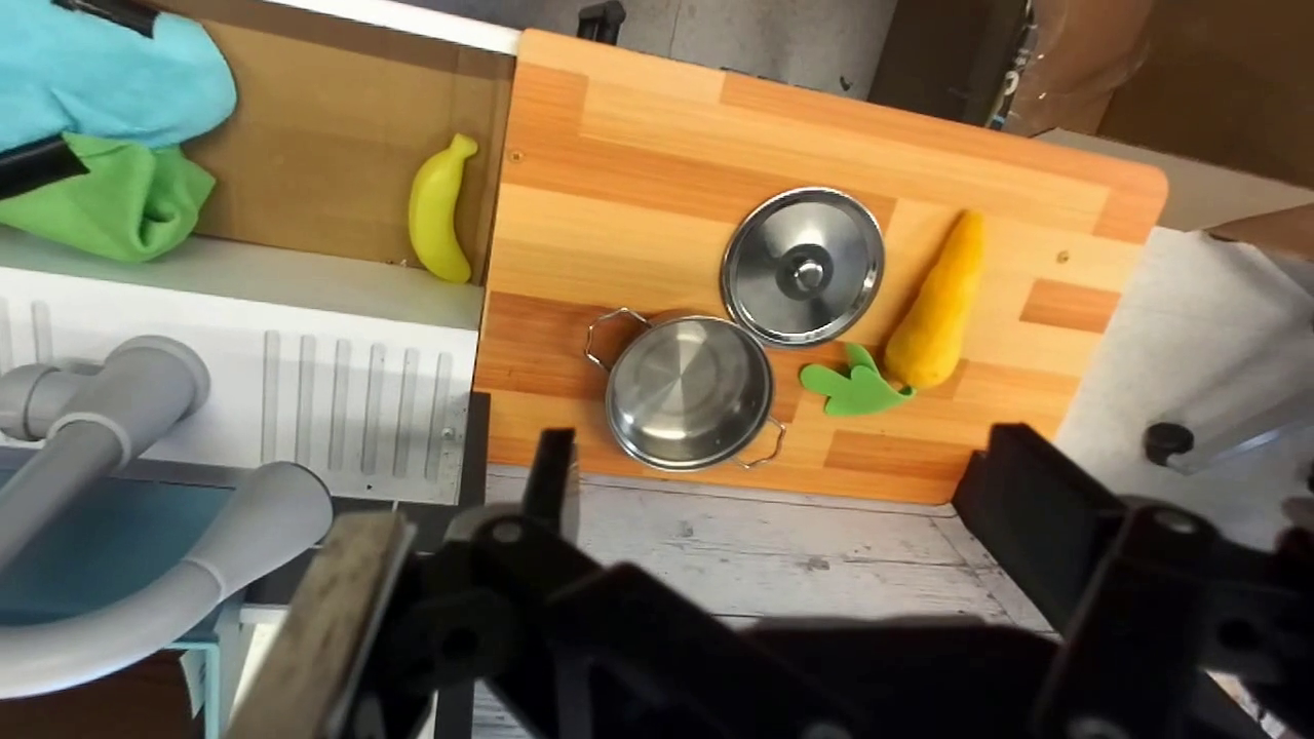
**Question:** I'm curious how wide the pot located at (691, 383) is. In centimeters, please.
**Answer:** 9.8 centimeters

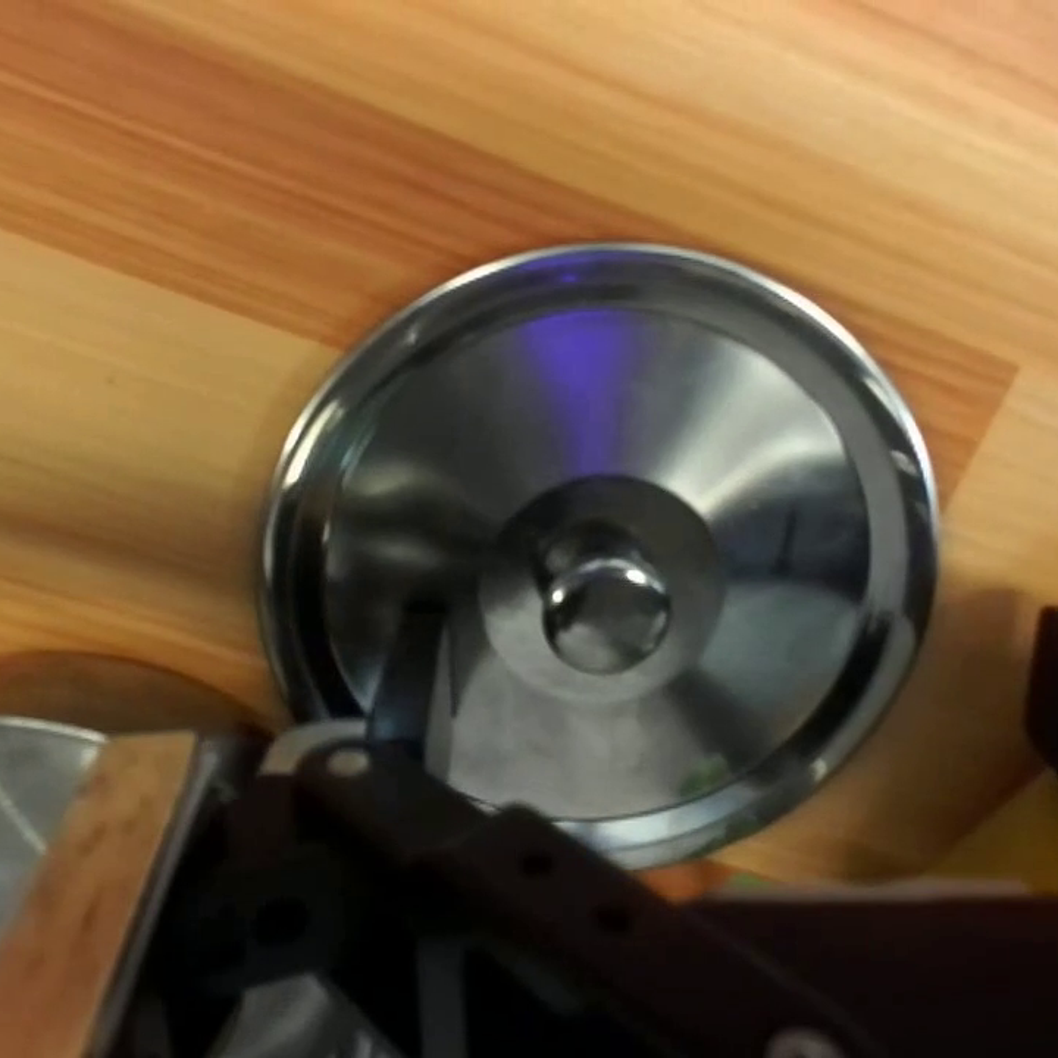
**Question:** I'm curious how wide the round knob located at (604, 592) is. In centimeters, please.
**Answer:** 1.8 centimeters

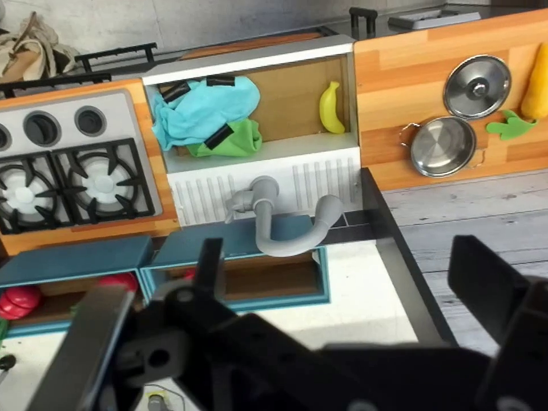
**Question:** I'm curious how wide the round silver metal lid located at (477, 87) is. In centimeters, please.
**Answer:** 9.5 centimeters

